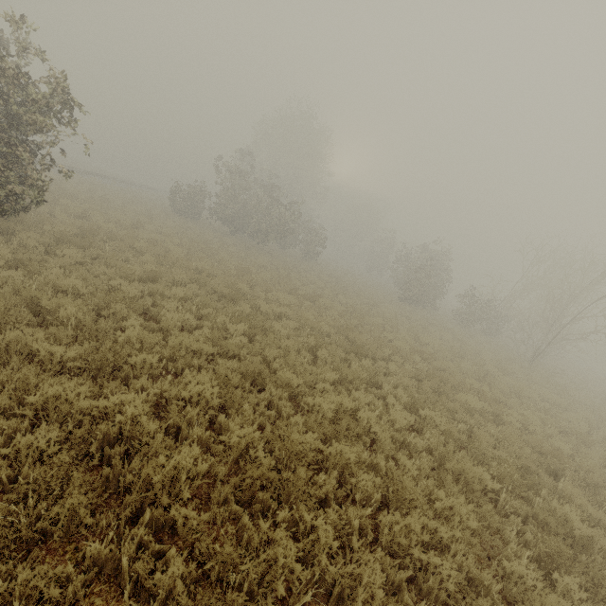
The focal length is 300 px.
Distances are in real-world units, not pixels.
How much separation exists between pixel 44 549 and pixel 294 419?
3576 mm

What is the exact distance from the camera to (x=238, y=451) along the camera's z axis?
15.2ft

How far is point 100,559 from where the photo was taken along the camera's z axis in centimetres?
288

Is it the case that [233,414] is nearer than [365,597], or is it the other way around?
[365,597]

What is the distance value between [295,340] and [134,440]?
6.09 meters

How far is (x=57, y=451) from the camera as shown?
11.4 feet

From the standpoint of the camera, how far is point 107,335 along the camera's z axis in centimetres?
615

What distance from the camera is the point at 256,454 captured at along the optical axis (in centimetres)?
448

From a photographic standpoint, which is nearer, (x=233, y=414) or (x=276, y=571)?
(x=276, y=571)

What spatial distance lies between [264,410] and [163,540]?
8.93ft

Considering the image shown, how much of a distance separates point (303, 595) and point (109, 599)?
1.81 meters

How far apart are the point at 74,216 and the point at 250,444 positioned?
1540cm

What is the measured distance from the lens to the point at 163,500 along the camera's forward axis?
3330 mm

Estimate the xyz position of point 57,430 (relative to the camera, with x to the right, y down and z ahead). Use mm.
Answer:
(-2867, 1486, 3535)

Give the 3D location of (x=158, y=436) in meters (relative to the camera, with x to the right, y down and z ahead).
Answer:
(-1.90, 1.76, 3.99)

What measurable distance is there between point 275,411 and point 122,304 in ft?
15.0

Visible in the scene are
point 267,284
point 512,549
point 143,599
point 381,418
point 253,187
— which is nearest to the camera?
point 143,599

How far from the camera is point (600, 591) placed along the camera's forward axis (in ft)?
14.3

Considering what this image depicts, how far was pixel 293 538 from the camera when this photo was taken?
3887 mm

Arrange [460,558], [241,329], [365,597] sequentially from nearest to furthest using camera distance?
[365,597]
[460,558]
[241,329]

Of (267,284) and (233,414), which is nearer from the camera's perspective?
(233,414)

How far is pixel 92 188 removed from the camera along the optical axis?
2408 cm
